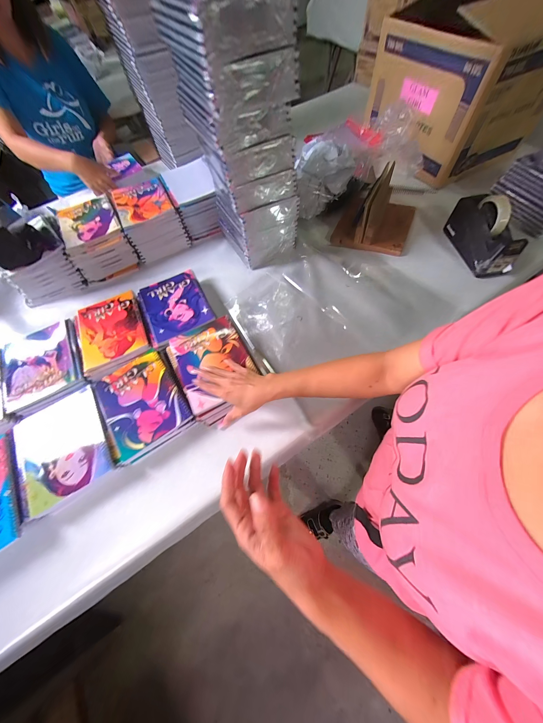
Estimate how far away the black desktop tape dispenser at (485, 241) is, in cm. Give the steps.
Endpoints: (467, 196), (503, 275)
True span: about 21.7 cm
Apparent span = sqrt((503 - 467)^2 + (275 - 196)^2) = 87 px
Focal length: about 240 px
Distance = focal length * true span / apparent span = 240 * 21.7 / 87 = 59.9 cm
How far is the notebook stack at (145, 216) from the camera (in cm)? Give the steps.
Endpoints: (135, 184), (168, 257)
True span: about 24.2 cm
Apparent span = sqrt((168 - 135)^2 + (257 - 184)^2) = 80 px
Distance = focal length * true span / apparent span = 240 * 24.2 / 80 = 72.6 cm
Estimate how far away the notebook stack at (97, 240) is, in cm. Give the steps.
Endpoints: (76, 203), (113, 277)
True span: about 24.7 cm
Apparent span = sqrt((113 - 76)^2 + (277 - 203)^2) = 83 px
Distance = focal length * true span / apparent span = 240 * 24.7 / 83 = 71.4 cm
